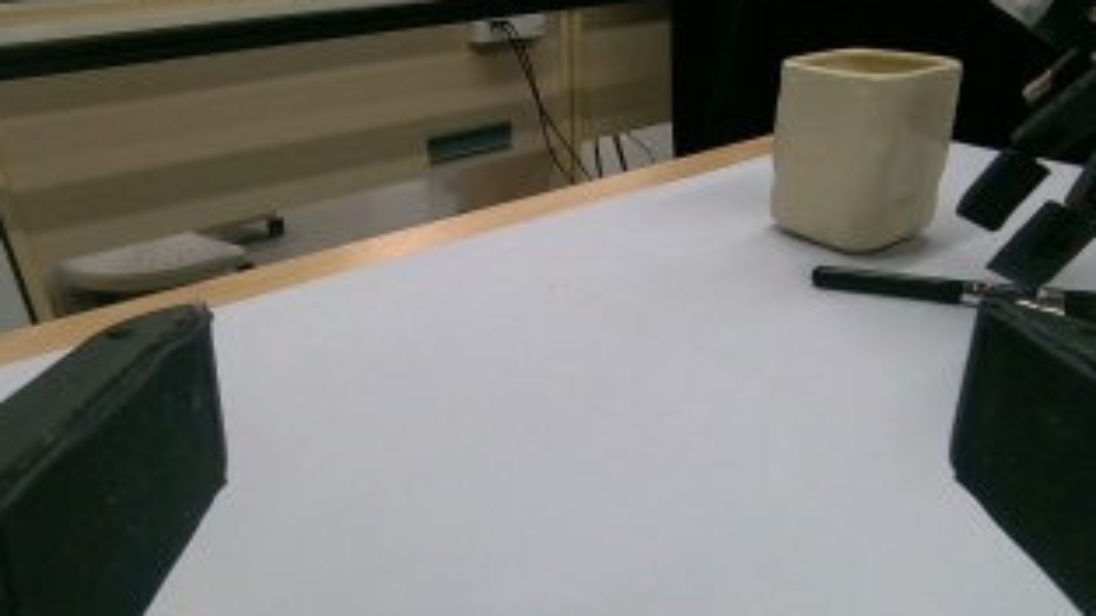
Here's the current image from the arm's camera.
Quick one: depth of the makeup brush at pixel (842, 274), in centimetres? 41.6cm
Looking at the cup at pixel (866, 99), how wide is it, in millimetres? 95mm
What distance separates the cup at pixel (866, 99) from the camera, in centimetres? 41.6cm
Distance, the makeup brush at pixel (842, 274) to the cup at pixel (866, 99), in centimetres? 9.7cm
